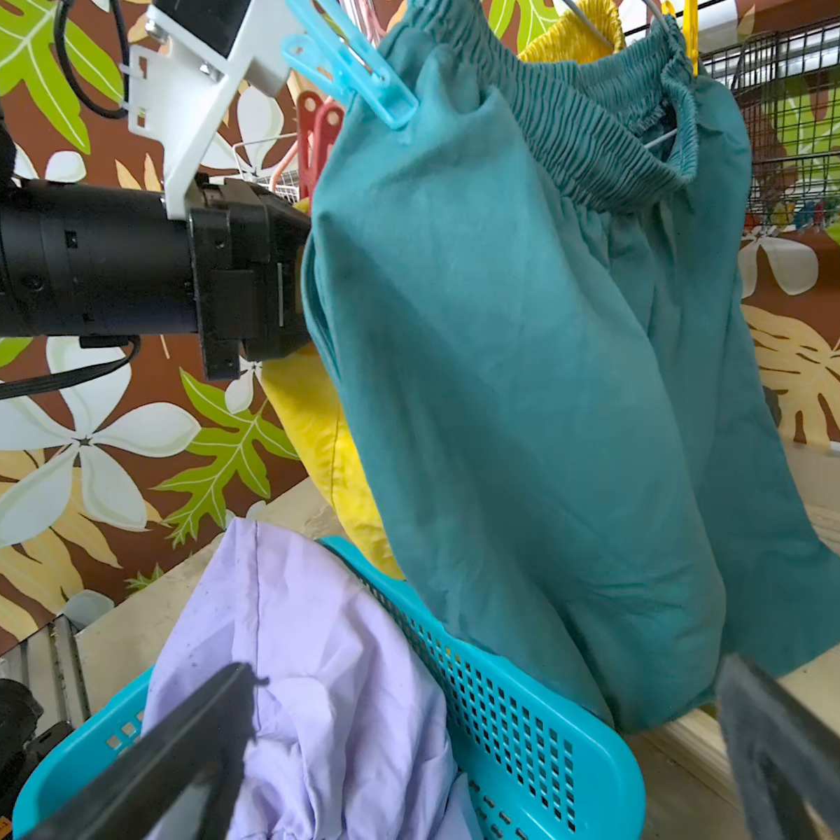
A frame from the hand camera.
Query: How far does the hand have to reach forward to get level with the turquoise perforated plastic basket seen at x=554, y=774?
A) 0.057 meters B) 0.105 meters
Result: B) 0.105 meters
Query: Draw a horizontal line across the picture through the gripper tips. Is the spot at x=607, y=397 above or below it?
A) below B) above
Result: B) above
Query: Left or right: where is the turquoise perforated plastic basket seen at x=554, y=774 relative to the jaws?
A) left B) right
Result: B) right
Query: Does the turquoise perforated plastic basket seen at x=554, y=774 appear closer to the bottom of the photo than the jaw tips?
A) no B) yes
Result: B) yes
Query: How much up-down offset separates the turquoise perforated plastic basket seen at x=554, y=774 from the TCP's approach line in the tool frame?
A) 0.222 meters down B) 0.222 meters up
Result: A) 0.222 meters down
